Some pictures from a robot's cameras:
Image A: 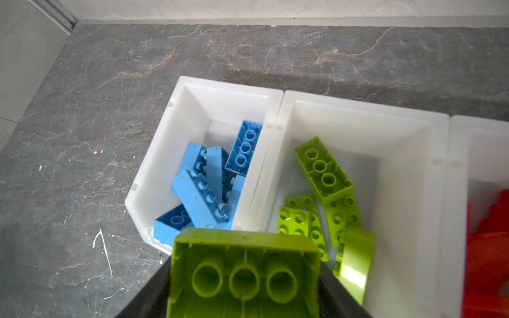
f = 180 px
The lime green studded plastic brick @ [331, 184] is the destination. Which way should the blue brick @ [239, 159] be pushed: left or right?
right
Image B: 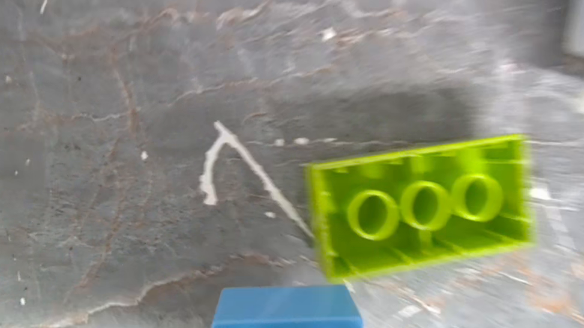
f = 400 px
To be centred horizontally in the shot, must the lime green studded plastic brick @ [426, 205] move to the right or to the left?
left
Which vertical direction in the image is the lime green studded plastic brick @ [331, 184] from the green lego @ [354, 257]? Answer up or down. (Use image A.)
up
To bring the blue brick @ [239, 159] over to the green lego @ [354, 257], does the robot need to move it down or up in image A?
down
